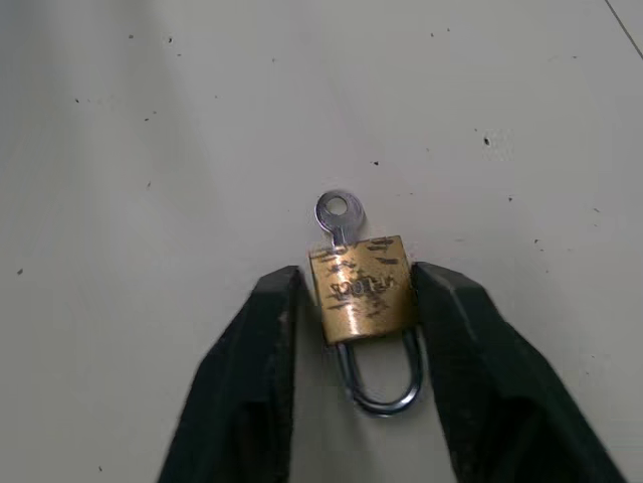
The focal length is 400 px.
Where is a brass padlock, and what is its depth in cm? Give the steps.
Pixel: (363, 277)
Edges: (344, 191), (389, 415)
Apparent span = √((389 - 344)² + (415 - 191)²) = 228 px
Real span ≈ 5.9 cm
Distance from the camera = focal length × real span / apparent span = 400 × 5.9 / 228 = 10.4 cm
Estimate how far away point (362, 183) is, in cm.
11.6
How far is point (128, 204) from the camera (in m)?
0.111
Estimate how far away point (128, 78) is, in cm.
12.5
